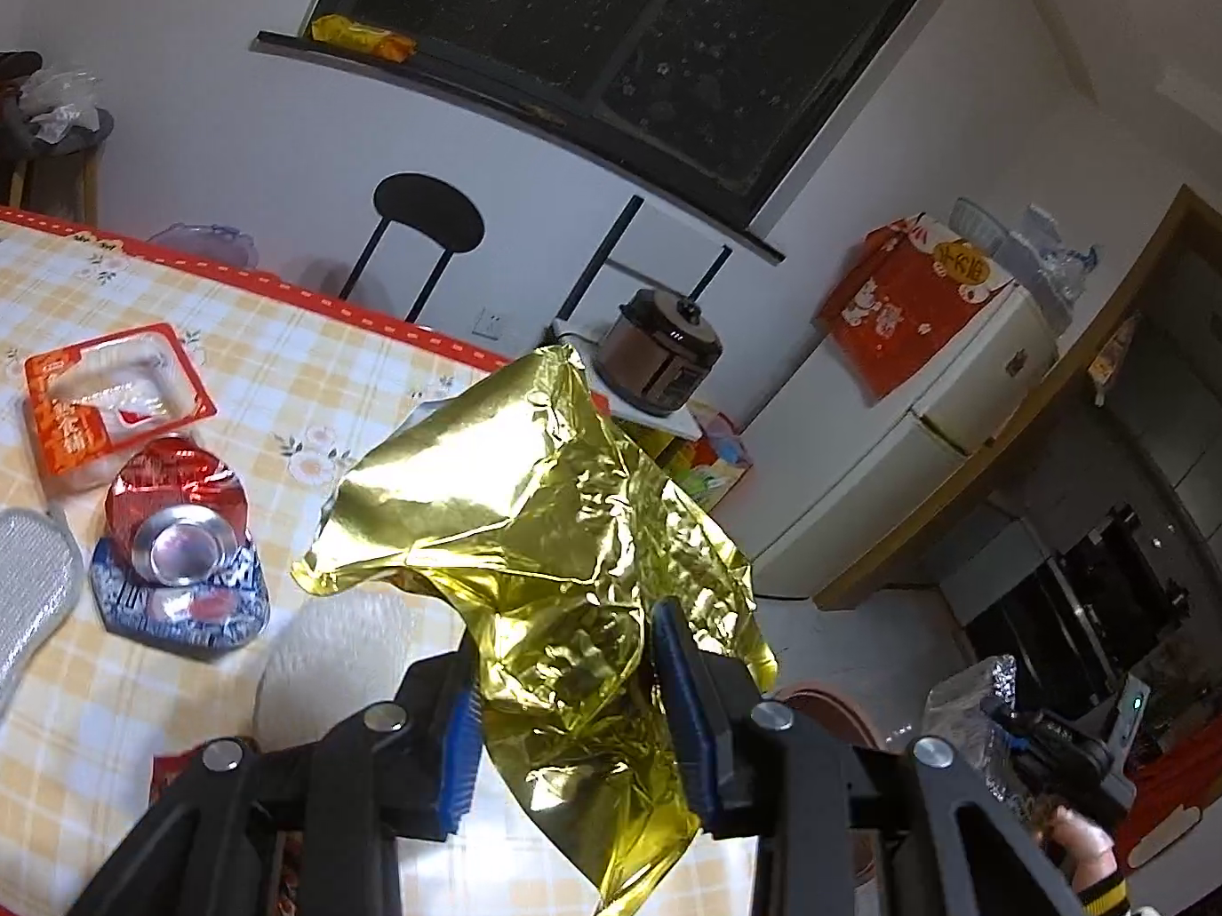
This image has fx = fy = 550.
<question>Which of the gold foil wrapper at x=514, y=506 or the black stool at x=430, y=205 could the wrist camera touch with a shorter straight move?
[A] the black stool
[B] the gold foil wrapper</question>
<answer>[B]</answer>
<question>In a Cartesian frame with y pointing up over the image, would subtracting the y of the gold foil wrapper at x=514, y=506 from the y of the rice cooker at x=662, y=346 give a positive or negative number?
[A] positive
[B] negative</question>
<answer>[A]</answer>
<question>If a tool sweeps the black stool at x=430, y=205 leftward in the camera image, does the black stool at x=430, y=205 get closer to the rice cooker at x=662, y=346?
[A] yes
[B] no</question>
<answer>[B]</answer>
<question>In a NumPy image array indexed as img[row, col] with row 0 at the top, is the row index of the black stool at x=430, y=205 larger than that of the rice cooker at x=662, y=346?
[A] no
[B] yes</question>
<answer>[A]</answer>
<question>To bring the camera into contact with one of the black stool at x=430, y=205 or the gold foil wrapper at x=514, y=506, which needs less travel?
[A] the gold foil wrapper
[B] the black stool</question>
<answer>[A]</answer>
